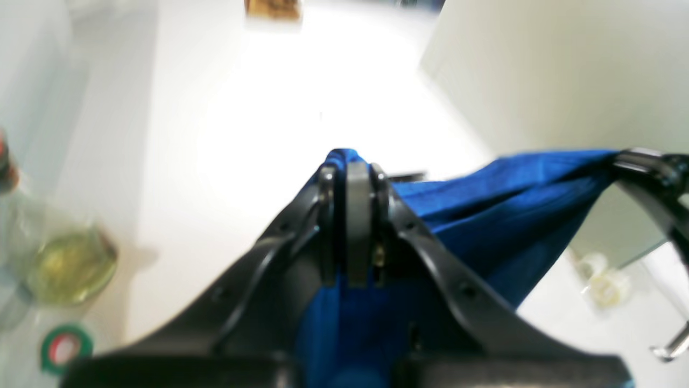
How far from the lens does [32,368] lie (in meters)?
0.308

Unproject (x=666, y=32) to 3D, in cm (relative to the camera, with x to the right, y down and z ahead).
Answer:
(46.4, -24.2, 41.7)

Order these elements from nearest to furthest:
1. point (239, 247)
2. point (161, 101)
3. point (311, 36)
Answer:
point (239, 247)
point (161, 101)
point (311, 36)

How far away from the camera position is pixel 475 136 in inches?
28.19

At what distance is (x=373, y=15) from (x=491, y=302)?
1.246 meters

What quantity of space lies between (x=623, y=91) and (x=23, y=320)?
2.980ft

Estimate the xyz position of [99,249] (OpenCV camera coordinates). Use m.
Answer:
(-0.332, 0.069, 0.383)

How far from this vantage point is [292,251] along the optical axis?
77 millimetres

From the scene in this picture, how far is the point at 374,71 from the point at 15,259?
31.52 inches

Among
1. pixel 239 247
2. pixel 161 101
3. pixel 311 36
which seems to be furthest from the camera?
pixel 311 36

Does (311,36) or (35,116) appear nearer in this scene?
(35,116)

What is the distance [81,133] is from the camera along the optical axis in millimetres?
521

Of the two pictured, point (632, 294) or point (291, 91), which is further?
point (291, 91)

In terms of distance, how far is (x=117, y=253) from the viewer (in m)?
0.404

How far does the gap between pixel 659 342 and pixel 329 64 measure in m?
0.898

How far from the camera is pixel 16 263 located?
0.342m

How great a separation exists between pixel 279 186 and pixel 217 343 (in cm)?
48.8

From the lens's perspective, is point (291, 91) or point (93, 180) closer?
point (93, 180)

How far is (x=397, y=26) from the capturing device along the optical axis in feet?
3.477

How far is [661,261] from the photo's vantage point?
1.855 ft

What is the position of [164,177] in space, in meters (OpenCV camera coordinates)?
(-0.318, -0.034, 0.498)

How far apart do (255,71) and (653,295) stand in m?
0.952

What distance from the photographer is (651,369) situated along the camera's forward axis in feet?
1.428
